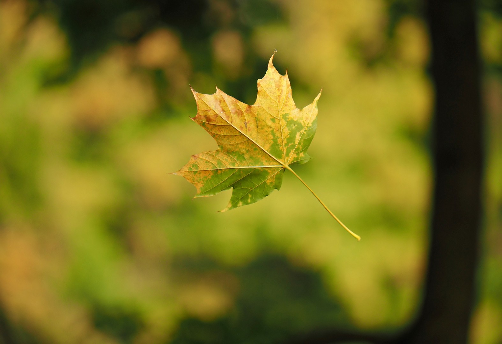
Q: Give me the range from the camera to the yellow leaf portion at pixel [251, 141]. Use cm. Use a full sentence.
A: In this image, the depth of the yellow leaf portion at pixel [251, 141] is roughly 26.5 cm.
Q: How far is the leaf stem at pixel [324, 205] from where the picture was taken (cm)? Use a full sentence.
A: From where the picture was taken, the leaf stem at pixel [324, 205] is about 23.2 cm away.
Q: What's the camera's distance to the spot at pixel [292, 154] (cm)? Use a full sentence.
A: Seen from the camera, the spot at pixel [292, 154] lies at a depth of 26.7 cm.
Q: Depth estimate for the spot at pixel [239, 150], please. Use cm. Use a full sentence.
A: Looking through the camera, the spot at pixel [239, 150] is about 26.6 cm away.
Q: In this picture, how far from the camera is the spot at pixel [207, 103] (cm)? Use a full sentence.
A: Seen from the camera, the spot at pixel [207, 103] lies at a depth of 25.1 cm.
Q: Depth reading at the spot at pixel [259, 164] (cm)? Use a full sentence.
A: The depth of the spot at pixel [259, 164] is 26.9 cm.
